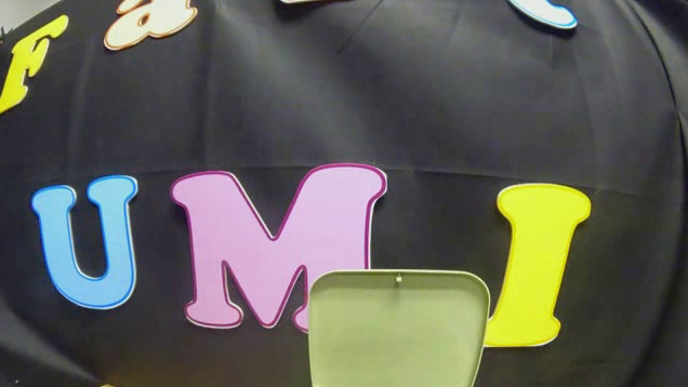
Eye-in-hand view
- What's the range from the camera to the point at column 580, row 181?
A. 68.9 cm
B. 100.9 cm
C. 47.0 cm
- C.
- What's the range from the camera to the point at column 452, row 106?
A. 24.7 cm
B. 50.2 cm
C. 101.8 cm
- B.
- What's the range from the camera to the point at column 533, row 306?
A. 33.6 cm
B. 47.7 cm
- B.
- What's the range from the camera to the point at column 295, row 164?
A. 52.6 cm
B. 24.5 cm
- A.
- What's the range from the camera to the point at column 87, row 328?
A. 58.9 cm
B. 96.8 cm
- A.
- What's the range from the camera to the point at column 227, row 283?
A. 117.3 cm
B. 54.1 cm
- B.
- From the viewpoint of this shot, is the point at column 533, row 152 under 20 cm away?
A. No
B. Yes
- A.
